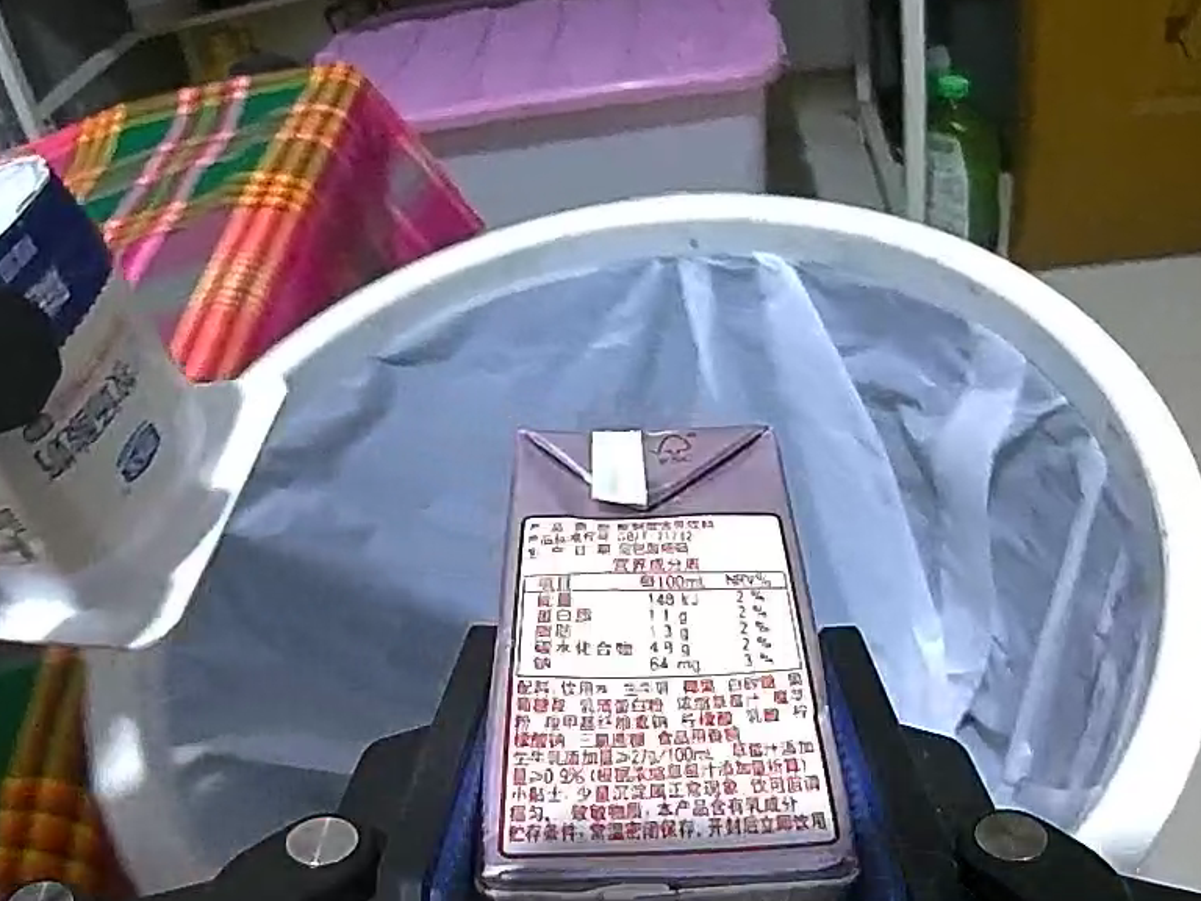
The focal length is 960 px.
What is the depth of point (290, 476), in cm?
25.4
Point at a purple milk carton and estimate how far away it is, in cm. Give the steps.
Pixel: (663, 682)
Edges: (486, 740), (832, 731)
Span in pixels = √((832 - 486)² + (740 - 731)²) = 346 px
Physical span ≈ 3.6 cm
Depth = focal length · physical span / span in pixels = 960 · 3.6 / 346 = 10.0 cm
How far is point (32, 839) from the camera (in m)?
0.15
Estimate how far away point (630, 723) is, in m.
0.10
